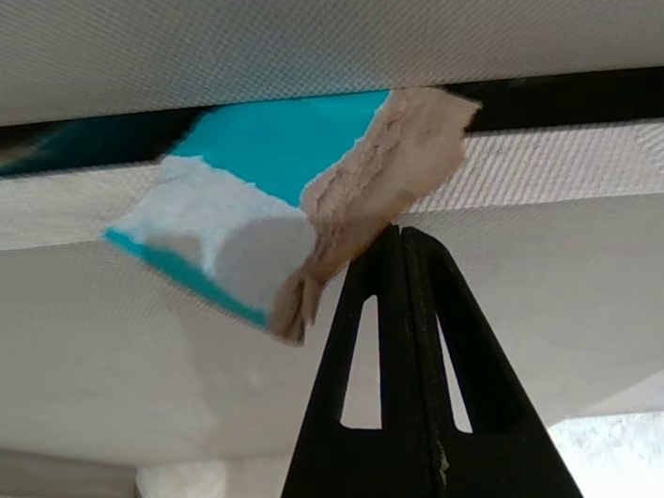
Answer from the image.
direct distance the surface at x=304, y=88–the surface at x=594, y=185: 2.2 inches.
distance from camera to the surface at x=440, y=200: 4.4 inches.
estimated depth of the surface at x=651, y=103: 4.0 inches.
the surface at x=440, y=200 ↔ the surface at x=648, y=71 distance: 1.6 inches.
